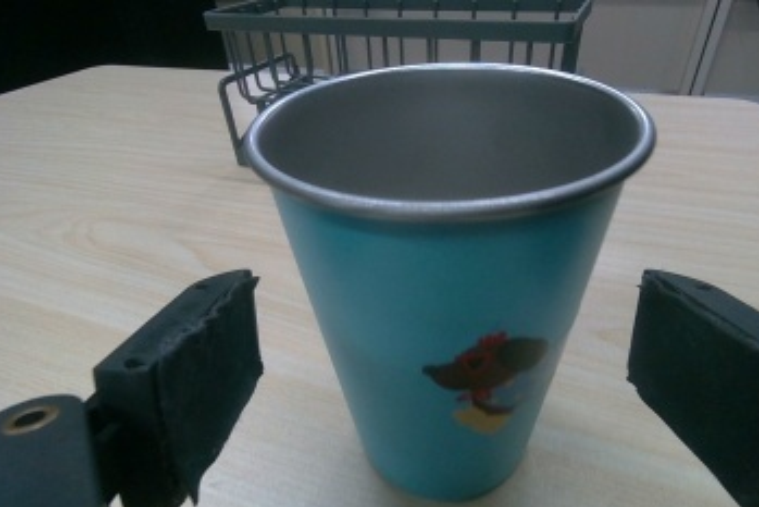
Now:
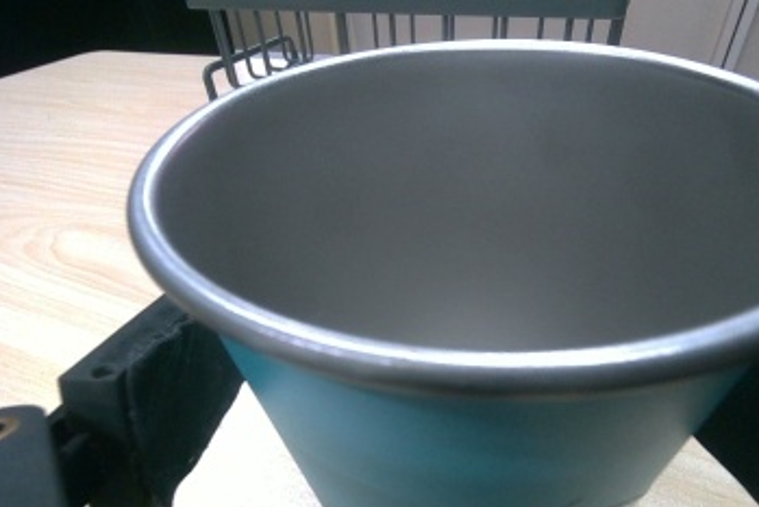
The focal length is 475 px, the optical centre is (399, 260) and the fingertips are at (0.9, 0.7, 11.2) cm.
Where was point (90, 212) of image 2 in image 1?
[119, 207]
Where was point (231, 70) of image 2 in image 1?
[242, 83]
